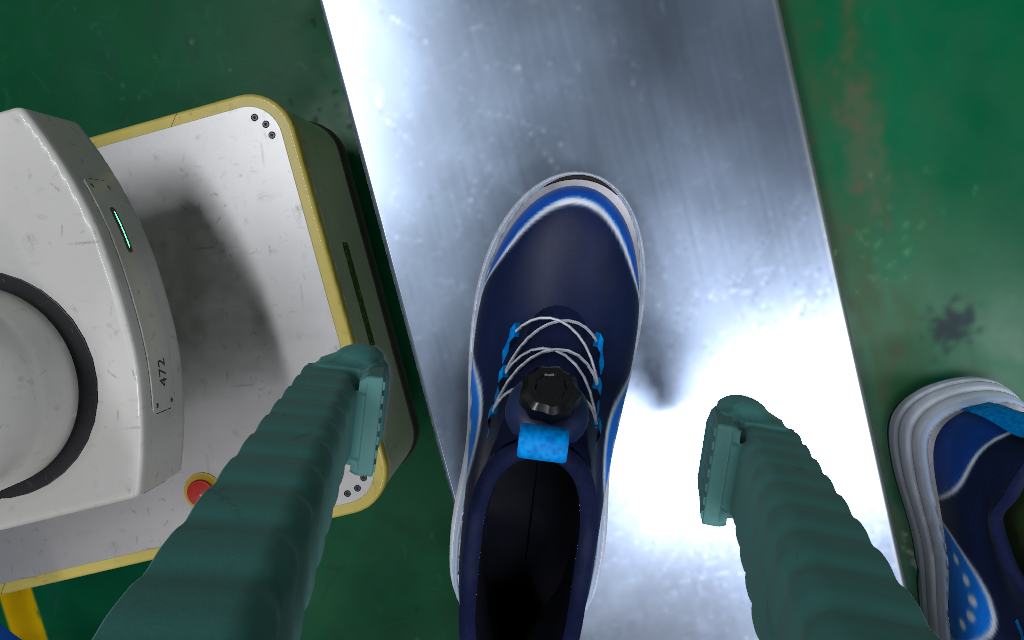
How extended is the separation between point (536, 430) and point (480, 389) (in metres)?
0.07

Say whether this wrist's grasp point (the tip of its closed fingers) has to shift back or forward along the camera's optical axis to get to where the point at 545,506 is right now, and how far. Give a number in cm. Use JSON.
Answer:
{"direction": "forward", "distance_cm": 4.9}

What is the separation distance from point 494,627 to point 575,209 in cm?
19.1

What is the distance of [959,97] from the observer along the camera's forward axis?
15.36 inches

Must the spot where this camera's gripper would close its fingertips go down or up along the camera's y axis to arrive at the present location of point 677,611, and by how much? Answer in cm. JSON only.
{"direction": "down", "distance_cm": 11.1}

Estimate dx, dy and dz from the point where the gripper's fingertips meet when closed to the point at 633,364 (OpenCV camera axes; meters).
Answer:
(0.048, -0.022, 0.063)

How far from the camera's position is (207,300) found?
34.14 inches

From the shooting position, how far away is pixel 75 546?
0.91 meters

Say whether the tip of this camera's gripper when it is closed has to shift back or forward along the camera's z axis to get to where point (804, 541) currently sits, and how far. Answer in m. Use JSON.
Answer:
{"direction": "back", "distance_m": 0.143}

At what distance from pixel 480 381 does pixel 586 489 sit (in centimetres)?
7.2

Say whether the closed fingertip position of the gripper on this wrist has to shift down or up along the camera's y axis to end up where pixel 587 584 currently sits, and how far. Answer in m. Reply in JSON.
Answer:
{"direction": "down", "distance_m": 0.067}

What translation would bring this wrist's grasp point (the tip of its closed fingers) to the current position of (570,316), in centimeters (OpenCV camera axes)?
(1.2, -4.6, 0.5)

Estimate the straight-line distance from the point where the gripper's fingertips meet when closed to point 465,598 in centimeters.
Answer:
7.8

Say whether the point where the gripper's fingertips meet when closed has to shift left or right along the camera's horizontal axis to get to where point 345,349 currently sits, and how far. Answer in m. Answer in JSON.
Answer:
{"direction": "left", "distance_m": 0.080}

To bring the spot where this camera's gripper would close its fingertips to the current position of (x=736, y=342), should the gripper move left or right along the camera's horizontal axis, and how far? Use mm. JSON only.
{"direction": "right", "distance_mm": 102}

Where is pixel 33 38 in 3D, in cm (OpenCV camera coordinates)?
(-74.7, -43.9, 113.2)

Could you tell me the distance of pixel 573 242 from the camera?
1.028ft

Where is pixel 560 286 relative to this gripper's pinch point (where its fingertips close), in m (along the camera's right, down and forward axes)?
(0.008, -0.059, 0.010)

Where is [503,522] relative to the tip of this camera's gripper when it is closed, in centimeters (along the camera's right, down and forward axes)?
(-1.7, 5.3, 5.1)

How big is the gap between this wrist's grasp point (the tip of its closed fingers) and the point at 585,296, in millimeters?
59
